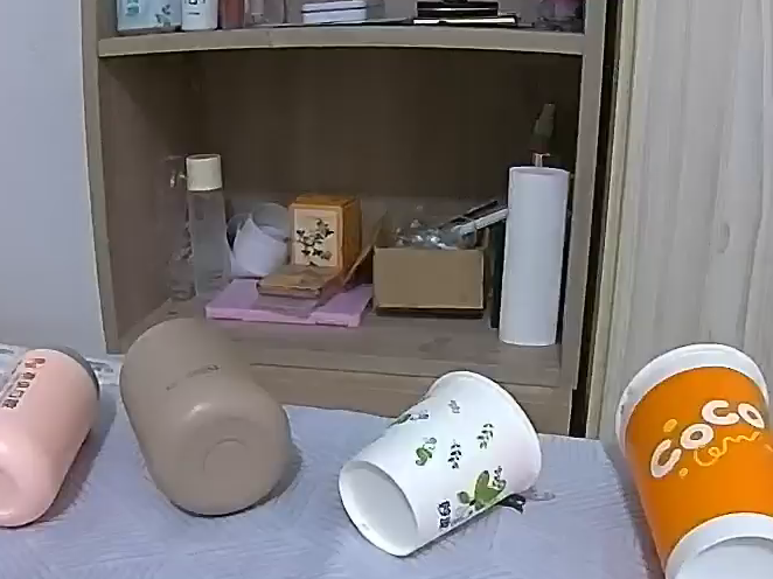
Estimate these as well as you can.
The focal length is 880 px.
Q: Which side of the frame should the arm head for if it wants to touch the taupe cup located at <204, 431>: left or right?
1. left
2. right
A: 1. left
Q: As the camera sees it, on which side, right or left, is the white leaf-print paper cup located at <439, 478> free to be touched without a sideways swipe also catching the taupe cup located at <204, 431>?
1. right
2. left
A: 1. right
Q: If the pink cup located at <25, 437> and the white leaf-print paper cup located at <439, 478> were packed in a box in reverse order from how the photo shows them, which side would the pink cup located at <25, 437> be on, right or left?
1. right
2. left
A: 1. right
